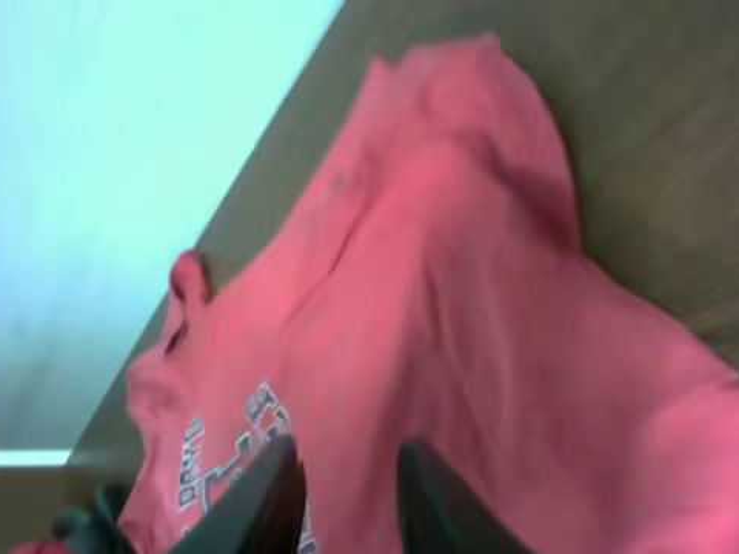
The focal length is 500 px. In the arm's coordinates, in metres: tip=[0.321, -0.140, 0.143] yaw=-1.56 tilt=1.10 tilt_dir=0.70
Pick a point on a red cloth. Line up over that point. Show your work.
Red cloth: pixel (422, 317)
Spot straight below the gripper: (668, 455)
Error right in the image ≈ -0.119 m
Error up in the image ≈ 0.075 m
Image right, in the arm's axes = (cos(yaw), sin(yaw)) = (cos(-1.56), sin(-1.56)) = (0.011, -1.000)
Image up, in the arm's axes = (-sin(yaw), cos(yaw)) = (1.000, 0.011)
Move = error right * image right + error up * image up = -0.119 * (0.011, -1.000) + 0.075 * (1.000, 0.011) = (0.074, 0.120) m
Target = tip + move = (0.321, -0.140) + (0.074, 0.120) = (0.395, -0.020) m
Distance to move = sqrt(0.074^2 + 0.120^2) = 0.141 m
Already lined up (within 0.02 m)? 0.141 >= 0.02, so no
